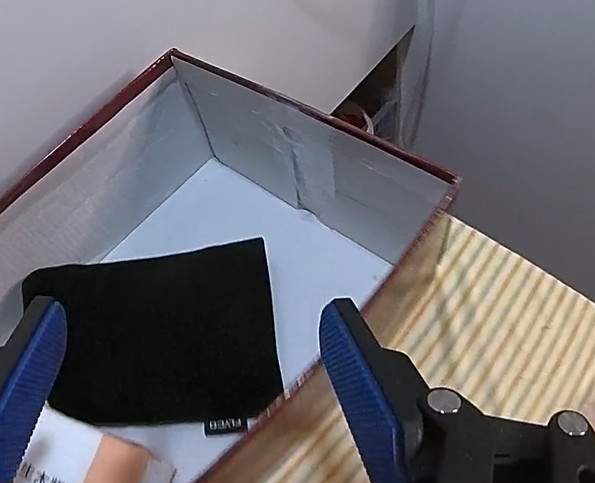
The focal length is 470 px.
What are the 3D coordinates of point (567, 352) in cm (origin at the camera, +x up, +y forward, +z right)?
(-6.7, 23.6, 15.9)

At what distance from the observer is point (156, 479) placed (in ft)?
0.674

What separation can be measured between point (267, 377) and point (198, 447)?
5.4cm

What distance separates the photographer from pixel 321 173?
0.838 feet

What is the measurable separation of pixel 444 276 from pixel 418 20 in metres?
0.428

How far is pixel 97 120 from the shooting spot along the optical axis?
0.241 m

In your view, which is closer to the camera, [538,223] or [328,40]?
[328,40]

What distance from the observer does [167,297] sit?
259 mm

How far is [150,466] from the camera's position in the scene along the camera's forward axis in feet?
0.657

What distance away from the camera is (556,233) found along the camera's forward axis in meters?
0.673

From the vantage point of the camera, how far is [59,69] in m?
0.230

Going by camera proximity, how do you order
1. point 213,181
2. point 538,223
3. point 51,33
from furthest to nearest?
point 538,223 → point 213,181 → point 51,33

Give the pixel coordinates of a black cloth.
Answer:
(166, 333)

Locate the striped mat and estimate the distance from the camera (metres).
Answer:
(533, 340), 0.244 metres

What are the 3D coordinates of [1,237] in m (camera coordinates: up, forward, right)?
(-0.002, 0.229, -0.165)

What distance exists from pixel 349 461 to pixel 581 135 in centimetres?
50.9

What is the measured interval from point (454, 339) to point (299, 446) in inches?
3.98

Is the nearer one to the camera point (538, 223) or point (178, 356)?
point (178, 356)

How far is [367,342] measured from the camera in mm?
102
